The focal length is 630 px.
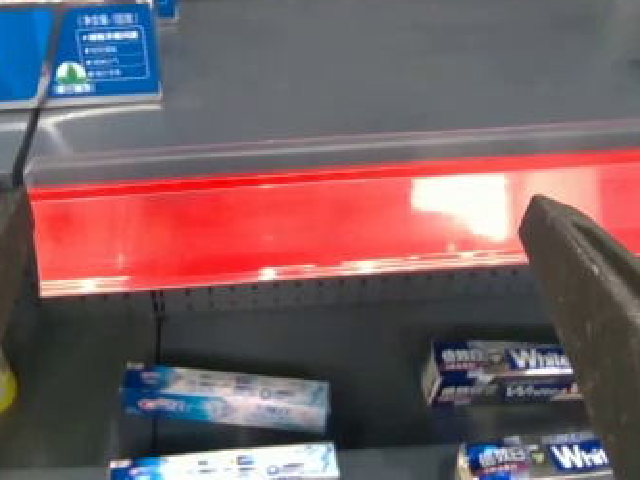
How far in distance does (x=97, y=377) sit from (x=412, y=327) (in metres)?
0.341

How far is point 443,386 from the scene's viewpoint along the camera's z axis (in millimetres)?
631

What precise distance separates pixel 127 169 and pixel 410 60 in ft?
0.465

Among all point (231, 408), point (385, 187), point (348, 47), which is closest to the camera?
point (385, 187)

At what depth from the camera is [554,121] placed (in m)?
0.256

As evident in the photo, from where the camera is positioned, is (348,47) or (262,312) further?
(262,312)

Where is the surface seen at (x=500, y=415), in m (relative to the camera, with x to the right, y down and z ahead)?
(0.174, 0.172, 0.645)

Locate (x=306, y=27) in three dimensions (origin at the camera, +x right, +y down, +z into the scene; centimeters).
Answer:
(-0.8, -10.5, 31.4)

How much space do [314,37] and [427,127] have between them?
9.2cm

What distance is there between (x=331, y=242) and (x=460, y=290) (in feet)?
1.737

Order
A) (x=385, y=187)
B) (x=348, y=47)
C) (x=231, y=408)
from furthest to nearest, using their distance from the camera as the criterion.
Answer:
(x=231, y=408) > (x=348, y=47) > (x=385, y=187)

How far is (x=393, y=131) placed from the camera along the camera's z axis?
245 millimetres

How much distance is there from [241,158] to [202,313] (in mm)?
493

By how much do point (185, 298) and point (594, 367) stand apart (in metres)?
0.617

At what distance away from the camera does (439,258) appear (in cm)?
24.7

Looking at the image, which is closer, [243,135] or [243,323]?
[243,135]

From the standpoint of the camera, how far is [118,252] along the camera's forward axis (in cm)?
22.7

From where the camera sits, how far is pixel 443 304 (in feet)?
2.390

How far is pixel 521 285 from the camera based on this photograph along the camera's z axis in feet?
2.488

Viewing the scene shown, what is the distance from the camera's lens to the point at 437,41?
0.309 meters

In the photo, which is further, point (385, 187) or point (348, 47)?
point (348, 47)

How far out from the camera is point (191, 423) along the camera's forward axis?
608mm

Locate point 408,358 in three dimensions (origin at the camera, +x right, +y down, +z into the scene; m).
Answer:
(0.090, 0.124, 0.680)
